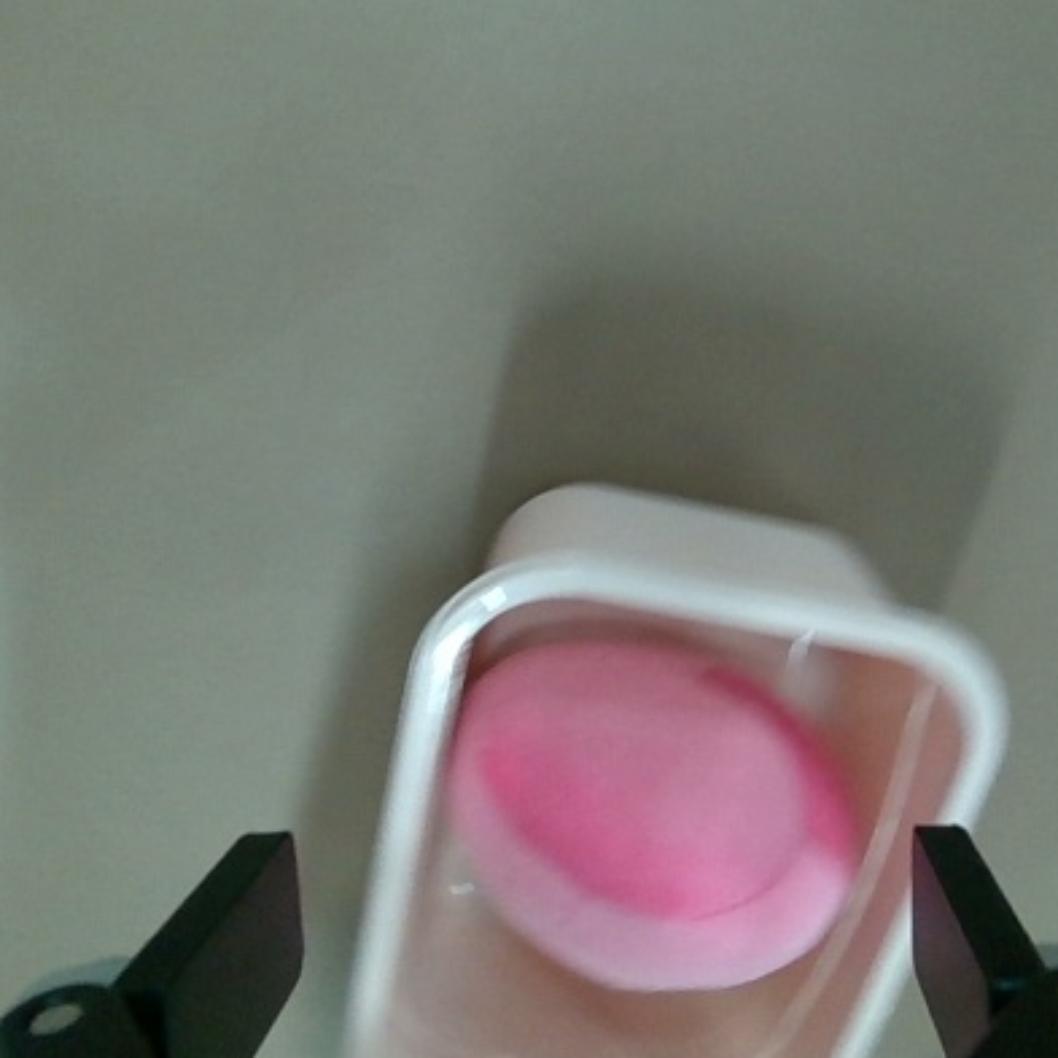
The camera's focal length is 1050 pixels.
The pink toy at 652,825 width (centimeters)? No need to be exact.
~17 cm
